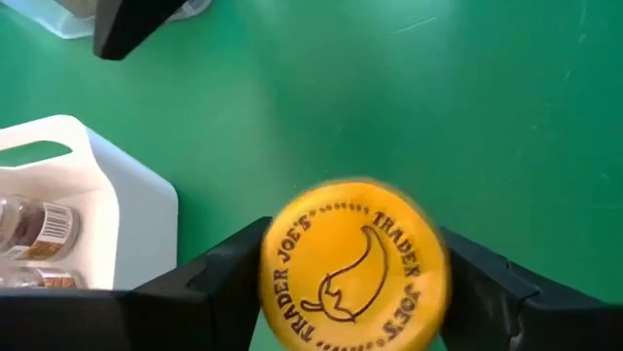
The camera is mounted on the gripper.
Looking at this photo, would you say point (489, 131) is nearer to the camera than the yellow-lidded jar @ (352, 265)?
Answer: No.
Now determine: point (30, 82) or point (72, 259), which is farther from the camera?
Answer: Point (30, 82).
How far apart, point to point, are point (30, 82) and the yellow-lidded jar @ (352, 265), in mm?
Answer: 381 millimeters.
Given point (488, 247) and point (411, 251), return the one farther from the camera.
Answer: Point (488, 247).
Which is closer: point (210, 165), point (467, 244)?
Answer: Point (467, 244).
Find the real distance, not the image one, between point (72, 259) and point (467, 244). Give it in mm.
Answer: 258 millimeters.
Now find how far point (489, 131) is from point (411, 251). Give it in mm.
Answer: 143 millimeters.
